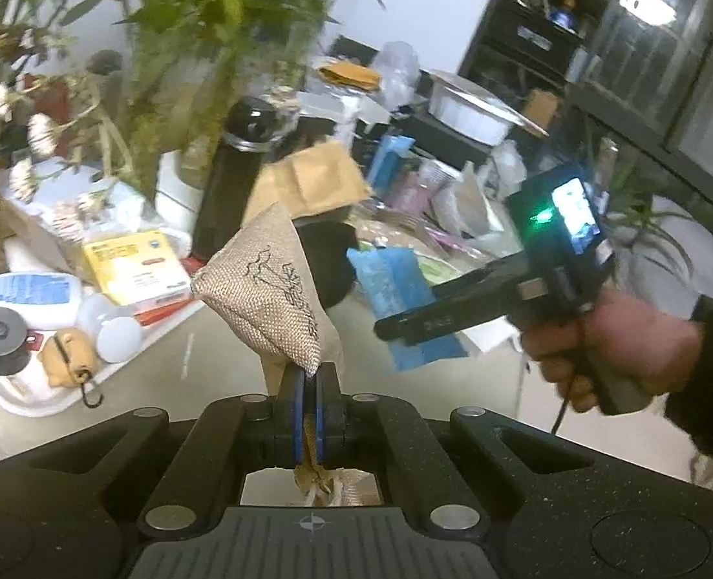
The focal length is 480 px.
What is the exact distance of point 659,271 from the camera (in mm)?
1673

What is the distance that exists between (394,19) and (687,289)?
59.97 inches

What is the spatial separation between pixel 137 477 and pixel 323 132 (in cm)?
86.7

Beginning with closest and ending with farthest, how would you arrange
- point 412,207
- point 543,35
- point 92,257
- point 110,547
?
point 110,547
point 92,257
point 412,207
point 543,35

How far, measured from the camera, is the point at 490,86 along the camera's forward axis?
150.9 centimetres

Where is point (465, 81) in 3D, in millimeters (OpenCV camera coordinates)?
(287, -521, 1113)

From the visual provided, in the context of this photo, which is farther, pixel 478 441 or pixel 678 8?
pixel 678 8

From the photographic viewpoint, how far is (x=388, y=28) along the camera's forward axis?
1476 mm

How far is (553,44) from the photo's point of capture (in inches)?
50.72

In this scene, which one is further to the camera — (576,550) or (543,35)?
(543,35)

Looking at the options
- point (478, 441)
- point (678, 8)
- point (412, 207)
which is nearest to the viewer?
point (478, 441)

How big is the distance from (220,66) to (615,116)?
1943 mm

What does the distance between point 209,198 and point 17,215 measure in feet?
0.798

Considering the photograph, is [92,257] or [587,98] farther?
[587,98]

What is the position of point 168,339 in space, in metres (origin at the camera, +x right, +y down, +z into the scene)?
(-0.211, 0.058, 0.510)

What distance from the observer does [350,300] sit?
0.712 metres

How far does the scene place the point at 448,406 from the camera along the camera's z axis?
620 mm

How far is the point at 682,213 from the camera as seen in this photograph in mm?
1697

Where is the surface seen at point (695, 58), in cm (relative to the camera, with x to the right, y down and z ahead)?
(169.4, -107.6, 168.9)

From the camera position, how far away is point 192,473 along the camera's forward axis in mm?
70

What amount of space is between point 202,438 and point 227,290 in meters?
0.048

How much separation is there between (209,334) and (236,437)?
481 mm

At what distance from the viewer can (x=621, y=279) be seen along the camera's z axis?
1.783 meters
